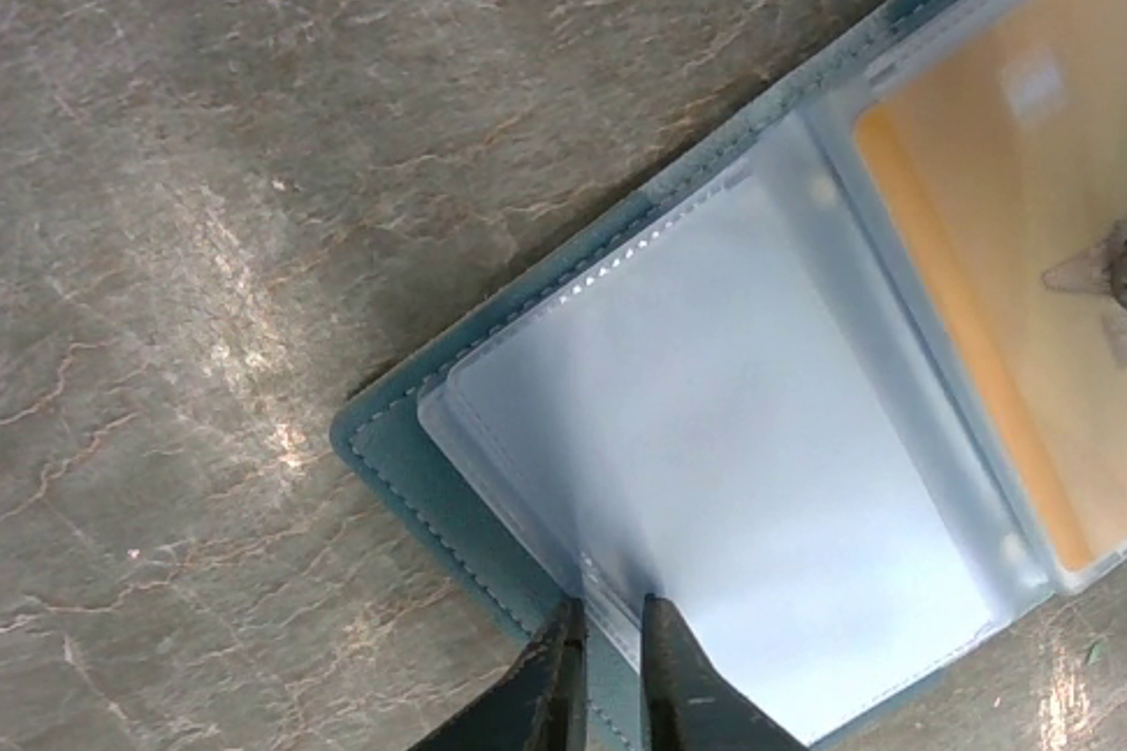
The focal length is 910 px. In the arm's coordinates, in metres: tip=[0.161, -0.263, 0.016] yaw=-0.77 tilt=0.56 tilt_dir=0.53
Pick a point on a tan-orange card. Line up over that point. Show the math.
Tan-orange card: at (1098, 114)
Going straight down, the gripper lands at: (609, 623)
Gap right in the image: about 0.073 m
Gap up in the image: about 0.079 m
Image right, in the arm's axes = (cos(yaw), sin(yaw)) = (cos(-0.77), sin(-0.77)) = (0.718, -0.696)
Image up, in the arm's axes = (-sin(yaw), cos(yaw)) = (0.696, 0.718)
Move = gap right * image right + gap up * image up = 0.073 * (0.718, -0.696) + 0.079 * (0.696, 0.718) = (0.107, 0.006) m
Goal = tip + move = (0.161, -0.263) + (0.107, 0.006) = (0.268, -0.257) m
Length of the move = sqrt(0.107^2 + 0.006^2) = 0.107 m
Already lined up (within 0.02 m)? 0.107 >= 0.02, so no
